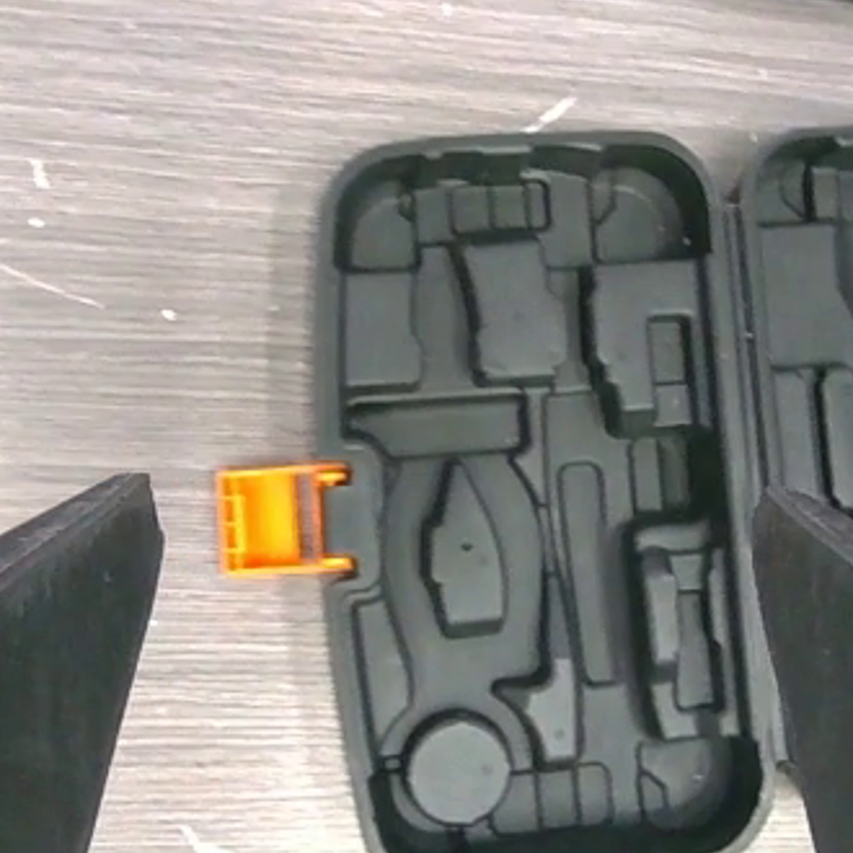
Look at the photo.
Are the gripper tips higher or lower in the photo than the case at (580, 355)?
lower
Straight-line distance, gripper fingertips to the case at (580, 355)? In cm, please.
roughly 22.2 centimeters
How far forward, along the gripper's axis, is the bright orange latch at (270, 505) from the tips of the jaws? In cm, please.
roughly 10.8 centimeters
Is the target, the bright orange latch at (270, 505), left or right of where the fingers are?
left
